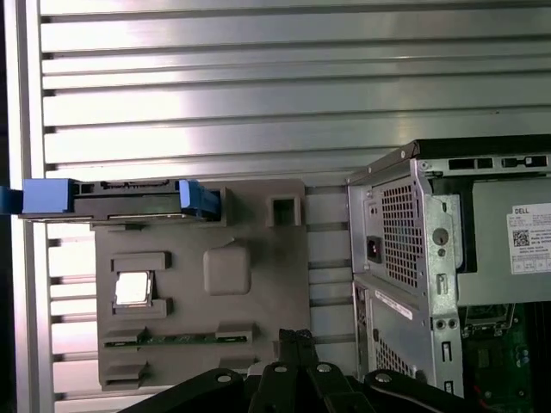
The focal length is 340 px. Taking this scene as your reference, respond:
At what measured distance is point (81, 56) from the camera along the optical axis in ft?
1.19

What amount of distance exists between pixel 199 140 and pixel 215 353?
0.729 feet

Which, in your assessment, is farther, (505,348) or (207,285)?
(505,348)

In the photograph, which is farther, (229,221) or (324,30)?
(324,30)

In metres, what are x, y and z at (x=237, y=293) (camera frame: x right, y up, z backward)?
(-0.024, -0.053, -0.215)

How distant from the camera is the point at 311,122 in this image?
36.8 centimetres

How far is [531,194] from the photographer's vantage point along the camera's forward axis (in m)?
0.21

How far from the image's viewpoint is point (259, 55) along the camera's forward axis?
368 millimetres

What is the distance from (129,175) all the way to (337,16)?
28.5 centimetres

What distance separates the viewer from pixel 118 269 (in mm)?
339

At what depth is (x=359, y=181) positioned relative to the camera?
1.049ft

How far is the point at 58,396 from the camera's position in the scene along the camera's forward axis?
349mm

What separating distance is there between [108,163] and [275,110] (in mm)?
186

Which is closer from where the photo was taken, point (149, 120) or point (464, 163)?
point (464, 163)

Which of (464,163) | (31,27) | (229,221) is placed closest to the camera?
(464,163)

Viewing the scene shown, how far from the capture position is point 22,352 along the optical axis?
1.138 ft

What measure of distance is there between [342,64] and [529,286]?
0.907 ft

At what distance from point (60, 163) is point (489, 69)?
1.577ft

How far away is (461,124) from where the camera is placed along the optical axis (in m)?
0.37

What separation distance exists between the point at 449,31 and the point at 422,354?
0.35m

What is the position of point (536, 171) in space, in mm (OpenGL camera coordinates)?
(156, 23, -201)

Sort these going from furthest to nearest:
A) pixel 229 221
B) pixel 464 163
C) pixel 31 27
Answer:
pixel 31 27 → pixel 229 221 → pixel 464 163

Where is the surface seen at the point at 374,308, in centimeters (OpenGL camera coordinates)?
(8.4, -8.4, -29.0)
